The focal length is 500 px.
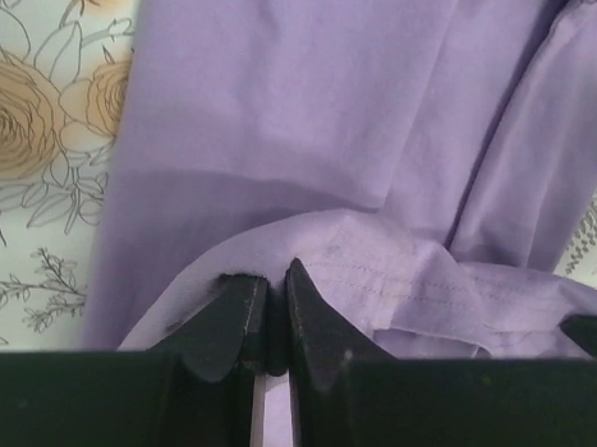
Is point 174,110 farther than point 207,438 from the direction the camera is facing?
Yes

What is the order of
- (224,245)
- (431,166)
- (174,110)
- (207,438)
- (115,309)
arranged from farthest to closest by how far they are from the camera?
(431,166), (115,309), (174,110), (224,245), (207,438)

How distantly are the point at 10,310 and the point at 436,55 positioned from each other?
182 millimetres

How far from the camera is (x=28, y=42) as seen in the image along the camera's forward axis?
14.4 centimetres

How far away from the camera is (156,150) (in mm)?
170

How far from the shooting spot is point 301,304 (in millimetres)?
106

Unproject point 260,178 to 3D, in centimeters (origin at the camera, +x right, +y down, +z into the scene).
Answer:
(-1.5, -1.7, 18.9)

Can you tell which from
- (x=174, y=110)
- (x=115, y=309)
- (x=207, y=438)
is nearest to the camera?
(x=207, y=438)

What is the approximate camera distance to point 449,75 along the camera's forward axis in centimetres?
20.1

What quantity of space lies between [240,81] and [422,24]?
0.069m

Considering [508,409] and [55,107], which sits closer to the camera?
[508,409]

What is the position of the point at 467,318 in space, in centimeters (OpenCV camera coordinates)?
(7.2, 4.1, 21.8)

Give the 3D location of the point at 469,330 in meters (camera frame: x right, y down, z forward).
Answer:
(0.072, 0.045, 0.215)

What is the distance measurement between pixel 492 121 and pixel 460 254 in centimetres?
6.3

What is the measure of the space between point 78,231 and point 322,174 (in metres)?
0.093

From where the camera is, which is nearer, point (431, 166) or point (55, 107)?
point (55, 107)

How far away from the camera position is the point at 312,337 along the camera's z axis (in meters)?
0.088

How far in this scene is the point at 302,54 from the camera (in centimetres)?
17.5

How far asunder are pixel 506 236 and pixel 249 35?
157 millimetres

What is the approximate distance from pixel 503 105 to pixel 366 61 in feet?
0.247

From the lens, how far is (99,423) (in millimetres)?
32

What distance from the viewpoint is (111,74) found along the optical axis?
0.515 ft

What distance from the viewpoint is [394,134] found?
196 millimetres
